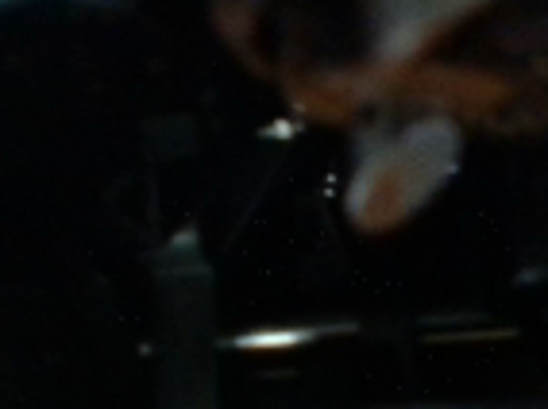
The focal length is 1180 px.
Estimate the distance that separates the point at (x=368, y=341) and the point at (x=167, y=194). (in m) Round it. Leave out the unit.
0.02
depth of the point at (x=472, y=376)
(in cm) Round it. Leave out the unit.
10
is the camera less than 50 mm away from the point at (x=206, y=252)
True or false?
false
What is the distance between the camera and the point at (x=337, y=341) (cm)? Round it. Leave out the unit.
10
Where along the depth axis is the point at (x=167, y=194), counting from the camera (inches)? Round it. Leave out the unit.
4
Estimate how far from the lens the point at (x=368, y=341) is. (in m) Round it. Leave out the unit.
0.10
